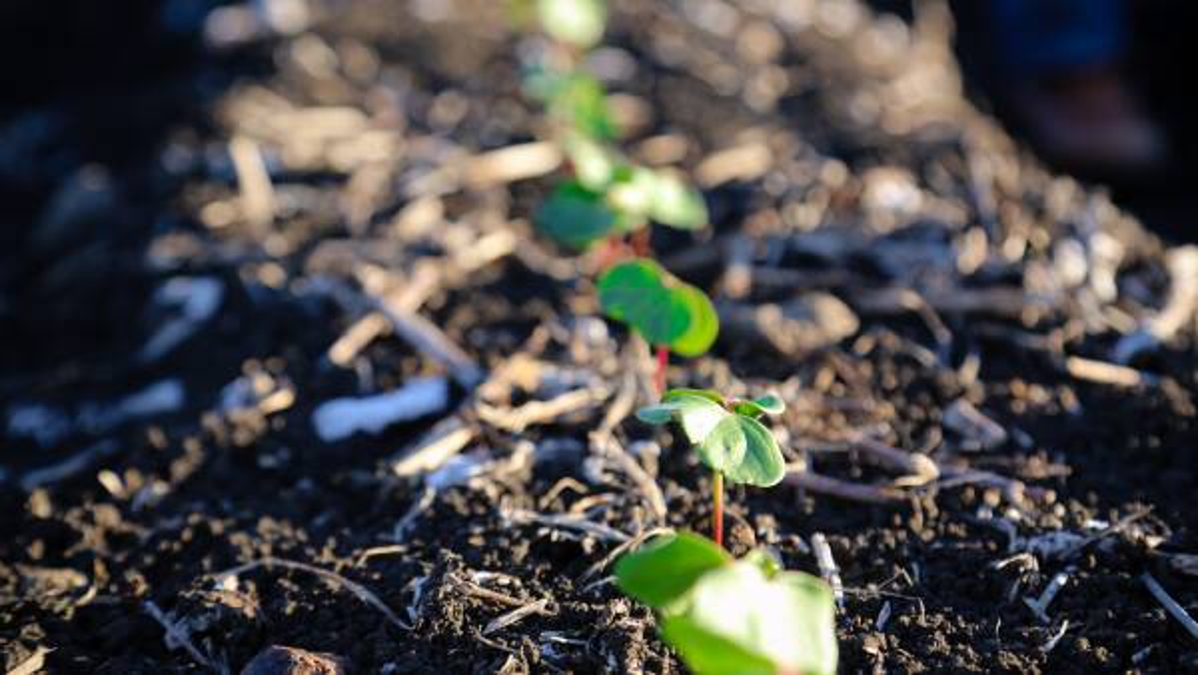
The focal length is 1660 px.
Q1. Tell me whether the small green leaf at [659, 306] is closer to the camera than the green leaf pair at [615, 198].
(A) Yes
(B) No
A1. A

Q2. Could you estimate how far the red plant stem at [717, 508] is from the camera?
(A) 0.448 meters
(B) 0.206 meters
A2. A

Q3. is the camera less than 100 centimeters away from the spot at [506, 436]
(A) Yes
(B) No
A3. A

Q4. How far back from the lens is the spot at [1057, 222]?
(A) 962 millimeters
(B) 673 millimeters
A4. B

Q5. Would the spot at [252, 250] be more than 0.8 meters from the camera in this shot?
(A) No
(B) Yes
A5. A

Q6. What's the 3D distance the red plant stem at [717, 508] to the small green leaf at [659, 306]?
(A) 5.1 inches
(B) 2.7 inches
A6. B

